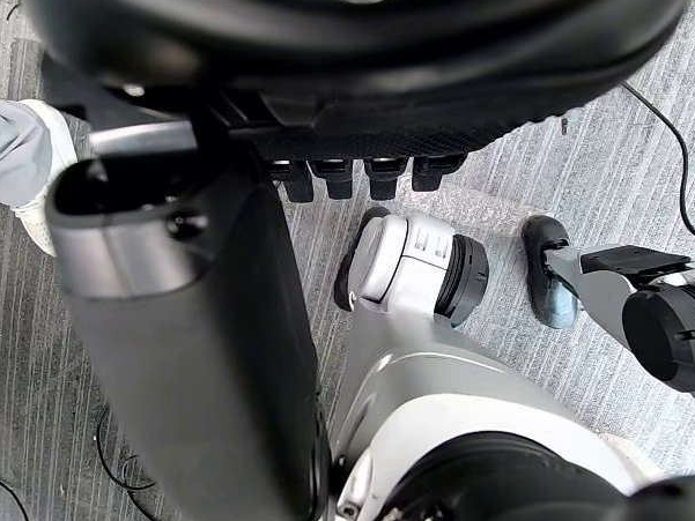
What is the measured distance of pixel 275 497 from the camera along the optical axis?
3.63 inches

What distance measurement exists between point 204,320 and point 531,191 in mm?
651

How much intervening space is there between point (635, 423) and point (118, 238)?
35.31 inches

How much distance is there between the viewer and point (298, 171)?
126 mm

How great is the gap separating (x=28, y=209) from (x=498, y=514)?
78.9 centimetres

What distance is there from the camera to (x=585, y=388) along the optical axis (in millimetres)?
654

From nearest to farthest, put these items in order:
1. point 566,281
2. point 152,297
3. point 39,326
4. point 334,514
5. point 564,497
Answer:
point 152,297 < point 564,497 < point 334,514 < point 566,281 < point 39,326

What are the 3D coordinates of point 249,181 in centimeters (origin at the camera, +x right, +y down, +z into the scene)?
(-2.2, -1.7, 7.8)

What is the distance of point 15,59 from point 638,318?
998 millimetres

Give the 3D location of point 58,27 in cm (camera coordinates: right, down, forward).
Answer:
(-4.6, -3.7, 5.6)

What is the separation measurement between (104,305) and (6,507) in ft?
4.308

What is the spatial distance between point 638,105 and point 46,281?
1.119 m

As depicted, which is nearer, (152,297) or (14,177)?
(152,297)

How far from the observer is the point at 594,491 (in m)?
0.085

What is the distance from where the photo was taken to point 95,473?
811 mm

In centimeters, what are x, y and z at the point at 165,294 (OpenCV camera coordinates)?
(-3.2, 0.6, 6.3)

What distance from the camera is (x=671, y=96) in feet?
1.829

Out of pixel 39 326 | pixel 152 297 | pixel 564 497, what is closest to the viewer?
pixel 152 297

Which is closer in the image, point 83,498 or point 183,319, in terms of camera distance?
point 183,319

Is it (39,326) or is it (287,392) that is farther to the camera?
(39,326)

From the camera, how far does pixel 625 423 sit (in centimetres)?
66.0

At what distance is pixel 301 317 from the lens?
0.340 ft

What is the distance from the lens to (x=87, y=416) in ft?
2.556
